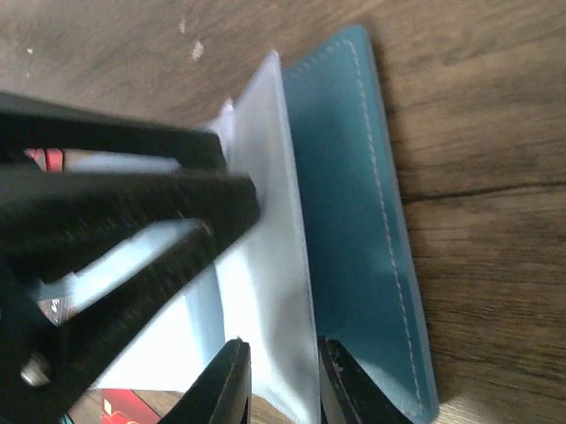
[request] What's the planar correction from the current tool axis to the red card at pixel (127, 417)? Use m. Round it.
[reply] Left 0.09 m / down 0.13 m
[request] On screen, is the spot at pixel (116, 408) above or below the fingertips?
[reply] Below
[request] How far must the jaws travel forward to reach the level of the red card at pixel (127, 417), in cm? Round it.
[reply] About 8 cm
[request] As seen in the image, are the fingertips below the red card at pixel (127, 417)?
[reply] No
